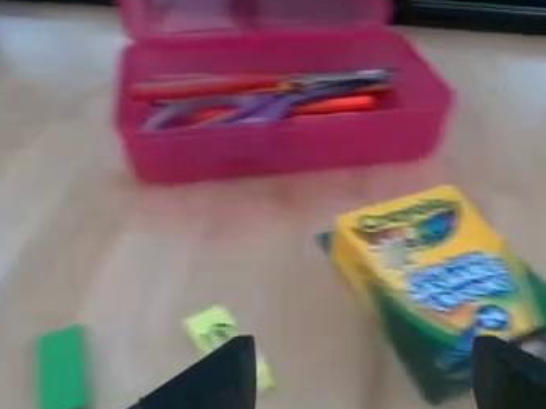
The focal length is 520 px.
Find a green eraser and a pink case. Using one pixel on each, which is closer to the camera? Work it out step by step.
Green eraser: pixel (63, 343), depth ≈ 23.0 cm
Pink case: pixel (213, 24), depth ≈ 41.5 cm
Depths: 23.0 < 41.5
Closer: green eraser
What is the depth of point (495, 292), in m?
0.234
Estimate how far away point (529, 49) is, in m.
0.499
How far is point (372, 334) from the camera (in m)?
0.247
